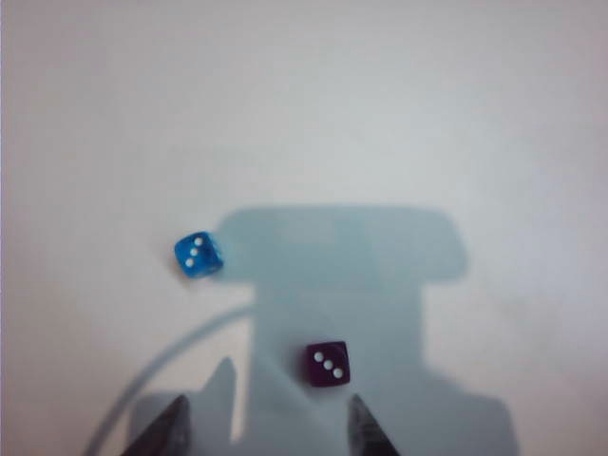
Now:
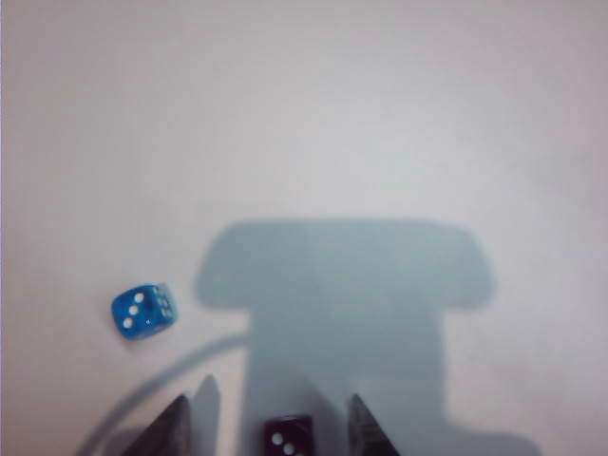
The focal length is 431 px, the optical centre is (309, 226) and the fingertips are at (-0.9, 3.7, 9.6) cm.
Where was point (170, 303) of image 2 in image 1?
[220, 249]
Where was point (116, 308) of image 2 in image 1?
[179, 249]
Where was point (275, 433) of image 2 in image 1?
[317, 352]
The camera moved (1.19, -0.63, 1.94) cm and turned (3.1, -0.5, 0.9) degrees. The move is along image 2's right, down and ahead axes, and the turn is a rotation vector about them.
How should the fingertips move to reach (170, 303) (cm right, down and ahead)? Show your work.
Same point in image 1: (220, 249)
Lens distortion: small
Without the rotation = (220, 249) rotated by (-3.1, 0.5, -0.9) degrees = (224, 274)
Disparity in x = 224 - 170 = 54 px
Pixels from centre = 224 - 309 = -85 px
Depth = (focal length · move right - pixels from centre · move ahead) / disparity = (431 · 1.19 - (-85) · 1.94) / 54 = (512.89 - (-164.9)) / 54 = 677.79 / 54 = 12.6 cm
Right of the camera = (x - centre x) · depth / focal length = (170 - 309) · 12.6 / 431 = -4.1 cm
Down from the camera = (y - centre y) · depth / focal length = (303 - 226) · 12.6 / 431 = 2.3 cm
From the fingertips = (right, down, depth) - fingertips = (-4.1, 2.3, 12.6) - (-0.9, 3.7, 9.6) = (-3.2, -1.4, 3.0) cm
Is that point where the fingertips would close? no
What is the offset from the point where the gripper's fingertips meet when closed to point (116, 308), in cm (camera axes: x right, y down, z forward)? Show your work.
Same point in image 1: (179, 249)
Lens distortion: small
Without the rotation = (179, 249) rotated by (-3.1, 0.5, -0.9) degrees = (183, 274)
Disparity in x = 183 - 116 = 67 px
Pixels from centre = 183 - 309 = -126 px
Depth = (focal length · move right - pixels from centre · move ahead) / disparity = (431 · 1.19 - (-126) · 1.94) / 67 = (512.89 - (-244.44)) / 67 = 757.33 / 67 = 11.3 cm
Right of the camera = (x - centre x) · depth / focal length = (116 - 309) · 11.3 / 431 = -5.1 cm
Down from the camera = (y - centre y) · depth / focal length = (308 - 226) · 11.3 / 431 = 2.1 cm
From the fingertips = (right, down, depth) - fingertips = (-5.1, 2.1, 11.3) - (-0.9, 3.7, 9.6) = (-4.2, -1.6, 1.7) cm
Is that point where the fingertips would close? no
